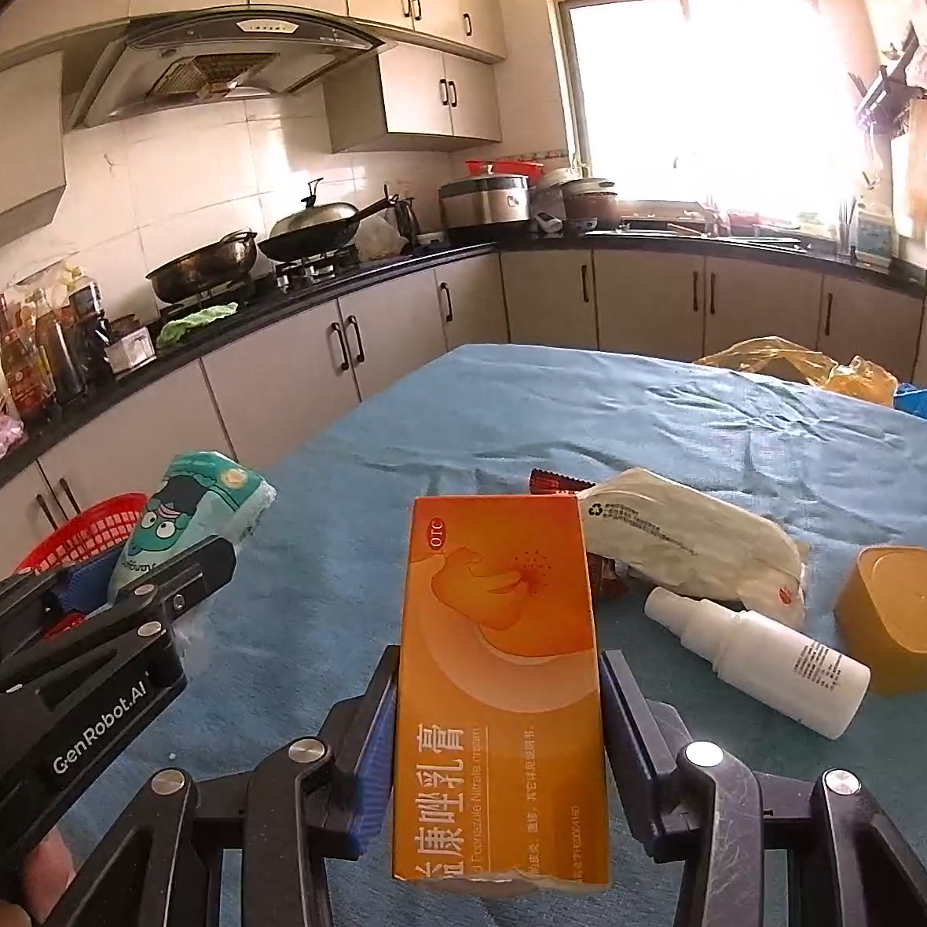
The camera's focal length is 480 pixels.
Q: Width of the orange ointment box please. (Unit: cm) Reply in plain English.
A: The orange ointment box is approximately 5 cm in width.
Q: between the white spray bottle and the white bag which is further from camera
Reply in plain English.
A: Between the white spray bottle and the white bag, the one lying at greater depth is the white bag.
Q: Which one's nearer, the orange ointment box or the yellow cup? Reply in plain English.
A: Of the two, the orange ointment box and the yellow cup, the one nearest the camera is the orange ointment box.
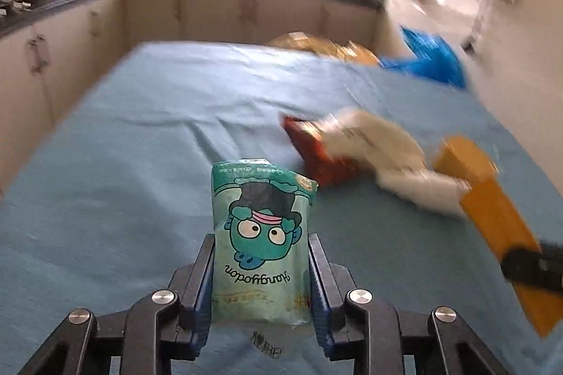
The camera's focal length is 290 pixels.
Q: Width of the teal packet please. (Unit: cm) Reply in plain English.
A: The teal packet is approximately 4 cm in width.
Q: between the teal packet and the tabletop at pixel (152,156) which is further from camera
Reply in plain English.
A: Between the teal packet and the tabletop, the one lying at greater depth is the tabletop.
